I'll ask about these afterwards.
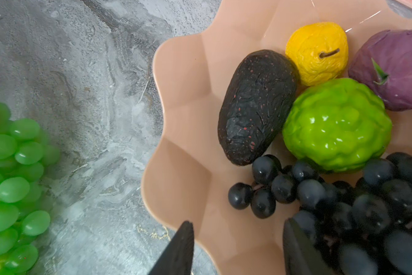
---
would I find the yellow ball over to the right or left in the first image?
right
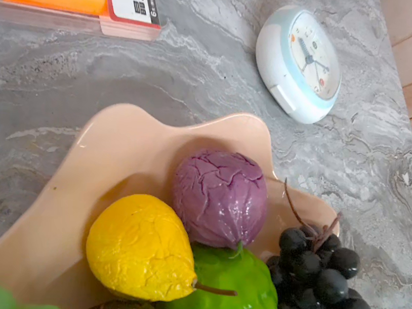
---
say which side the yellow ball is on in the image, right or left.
left
